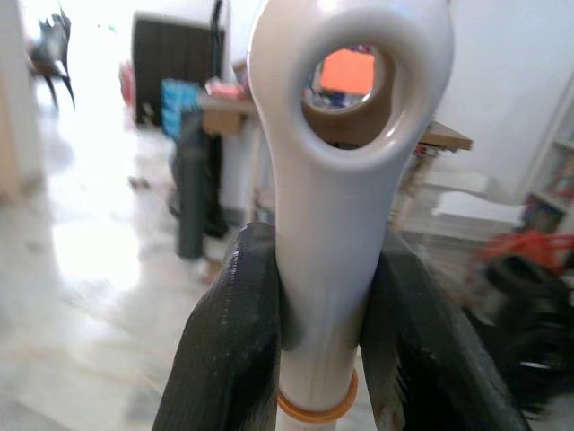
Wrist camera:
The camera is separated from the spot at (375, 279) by 7.7 centimetres.
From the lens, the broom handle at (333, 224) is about 6.3 centimetres away.
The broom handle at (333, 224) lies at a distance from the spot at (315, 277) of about 1.2 centimetres.
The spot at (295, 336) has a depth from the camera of 8.0 centimetres.
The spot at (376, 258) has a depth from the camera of 7.1 centimetres.
